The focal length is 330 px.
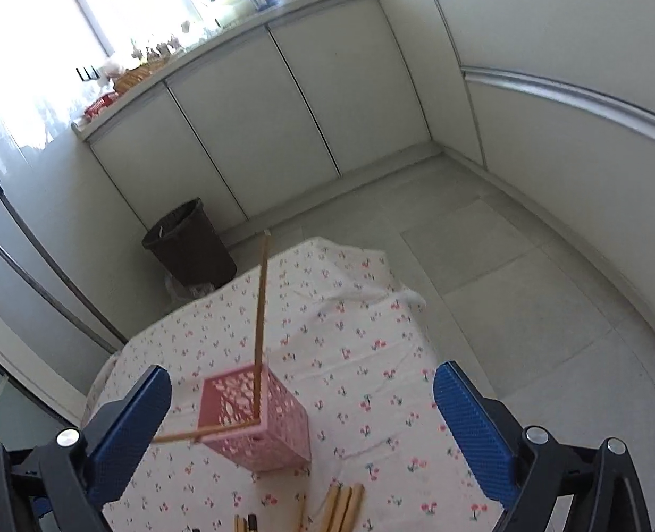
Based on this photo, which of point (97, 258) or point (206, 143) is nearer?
point (97, 258)

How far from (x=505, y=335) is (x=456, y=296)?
0.524 ft

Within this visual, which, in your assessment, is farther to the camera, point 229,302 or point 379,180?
point 379,180

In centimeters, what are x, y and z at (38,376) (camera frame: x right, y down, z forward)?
(-55.3, 21.0, 41.7)

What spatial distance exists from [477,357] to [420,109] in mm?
964

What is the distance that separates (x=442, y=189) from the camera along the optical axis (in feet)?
3.526

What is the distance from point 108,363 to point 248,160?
0.849m

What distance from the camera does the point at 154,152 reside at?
105.4 centimetres

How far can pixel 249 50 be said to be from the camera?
92.3 centimetres

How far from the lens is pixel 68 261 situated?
29.04 inches

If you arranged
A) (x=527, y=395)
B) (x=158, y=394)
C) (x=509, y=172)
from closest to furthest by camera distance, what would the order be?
(x=158, y=394), (x=527, y=395), (x=509, y=172)

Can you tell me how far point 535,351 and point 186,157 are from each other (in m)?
1.226

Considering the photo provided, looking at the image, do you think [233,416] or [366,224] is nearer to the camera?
[233,416]

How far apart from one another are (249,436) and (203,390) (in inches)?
3.00

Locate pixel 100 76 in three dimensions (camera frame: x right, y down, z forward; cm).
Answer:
(-111.8, -98.3, 115.1)

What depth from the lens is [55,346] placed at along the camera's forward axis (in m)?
0.569

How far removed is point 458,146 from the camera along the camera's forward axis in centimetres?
100.8

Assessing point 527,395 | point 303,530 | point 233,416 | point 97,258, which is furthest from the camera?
point 97,258

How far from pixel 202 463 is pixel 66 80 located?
4.973 ft

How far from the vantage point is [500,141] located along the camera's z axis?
73.4 cm

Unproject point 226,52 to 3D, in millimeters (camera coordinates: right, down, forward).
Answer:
(-329, -738, 911)

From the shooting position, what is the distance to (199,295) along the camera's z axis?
103.7 cm

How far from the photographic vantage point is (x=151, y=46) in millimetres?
1251
